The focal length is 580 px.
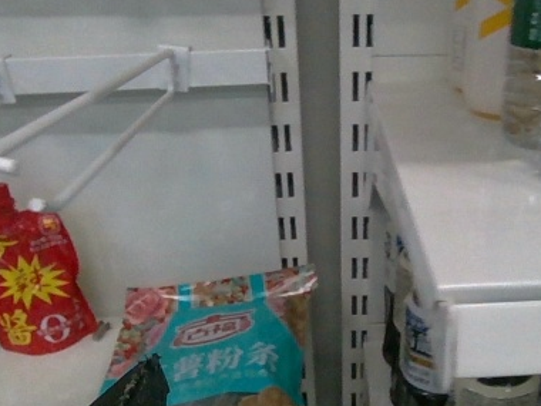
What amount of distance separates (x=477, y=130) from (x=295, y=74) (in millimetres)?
204

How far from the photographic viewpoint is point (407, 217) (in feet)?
0.978

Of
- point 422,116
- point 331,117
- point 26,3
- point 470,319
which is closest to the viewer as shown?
point 470,319

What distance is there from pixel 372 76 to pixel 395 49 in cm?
3.1

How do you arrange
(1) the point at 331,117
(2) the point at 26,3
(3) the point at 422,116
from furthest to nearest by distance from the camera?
(1) the point at 331,117 > (2) the point at 26,3 > (3) the point at 422,116

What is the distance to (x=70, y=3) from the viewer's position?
0.508 m

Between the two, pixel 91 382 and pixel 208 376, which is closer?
pixel 208 376

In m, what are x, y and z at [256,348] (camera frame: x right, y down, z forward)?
(-0.011, 0.125, 0.487)

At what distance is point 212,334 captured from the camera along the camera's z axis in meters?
0.525

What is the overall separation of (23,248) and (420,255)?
421 mm

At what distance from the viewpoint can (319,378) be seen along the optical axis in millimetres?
695

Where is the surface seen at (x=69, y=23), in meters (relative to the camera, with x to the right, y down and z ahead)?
(-0.164, -0.147, 0.513)

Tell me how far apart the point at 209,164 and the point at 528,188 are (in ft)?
1.111

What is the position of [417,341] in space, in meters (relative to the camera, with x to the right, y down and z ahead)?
(0.110, 0.104, 0.414)

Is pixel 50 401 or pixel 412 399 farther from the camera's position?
pixel 50 401

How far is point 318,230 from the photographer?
0.618m

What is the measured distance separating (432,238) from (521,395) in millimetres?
145

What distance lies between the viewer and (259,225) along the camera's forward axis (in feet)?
1.971

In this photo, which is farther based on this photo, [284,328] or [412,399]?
[284,328]

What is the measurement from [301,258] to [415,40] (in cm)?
25.1

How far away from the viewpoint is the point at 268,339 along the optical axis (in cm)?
49.9

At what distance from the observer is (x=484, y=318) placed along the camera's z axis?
211 millimetres

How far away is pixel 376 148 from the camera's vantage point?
448 mm
